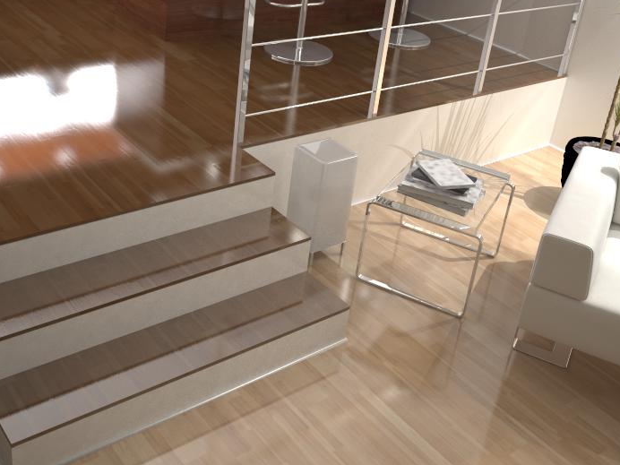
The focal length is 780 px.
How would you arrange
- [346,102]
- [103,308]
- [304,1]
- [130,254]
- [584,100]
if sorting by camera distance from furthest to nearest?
[584,100] > [304,1] > [346,102] > [130,254] > [103,308]

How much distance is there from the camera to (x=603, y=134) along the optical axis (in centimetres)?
380

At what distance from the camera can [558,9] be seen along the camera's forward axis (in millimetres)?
4420

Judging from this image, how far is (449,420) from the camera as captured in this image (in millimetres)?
2639

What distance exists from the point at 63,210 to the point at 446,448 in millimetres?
1440

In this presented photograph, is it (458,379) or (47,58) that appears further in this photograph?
(47,58)

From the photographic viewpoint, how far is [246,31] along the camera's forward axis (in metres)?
2.92

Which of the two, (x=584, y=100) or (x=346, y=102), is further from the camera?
(x=584, y=100)

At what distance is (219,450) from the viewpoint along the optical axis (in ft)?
7.93

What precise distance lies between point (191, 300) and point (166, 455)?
20.5 inches

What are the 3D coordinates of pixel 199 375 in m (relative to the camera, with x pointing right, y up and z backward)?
(-0.34, -0.44, -2.50)

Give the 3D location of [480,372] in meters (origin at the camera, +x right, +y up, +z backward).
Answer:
(0.60, -0.49, -2.86)

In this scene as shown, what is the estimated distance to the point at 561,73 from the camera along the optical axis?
4489 mm

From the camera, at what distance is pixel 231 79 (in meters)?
3.80

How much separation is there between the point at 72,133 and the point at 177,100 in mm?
572

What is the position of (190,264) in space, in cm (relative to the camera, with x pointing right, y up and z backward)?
(-40, -11, -268)

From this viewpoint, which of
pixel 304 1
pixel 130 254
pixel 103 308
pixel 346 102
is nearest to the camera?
pixel 103 308

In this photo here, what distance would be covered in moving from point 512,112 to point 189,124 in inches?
76.4

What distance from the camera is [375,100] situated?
3575 millimetres

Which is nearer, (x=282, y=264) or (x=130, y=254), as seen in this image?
(x=130, y=254)

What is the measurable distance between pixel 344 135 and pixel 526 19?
1778mm

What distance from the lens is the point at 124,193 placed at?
8.95ft

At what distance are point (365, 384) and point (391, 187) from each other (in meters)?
0.80
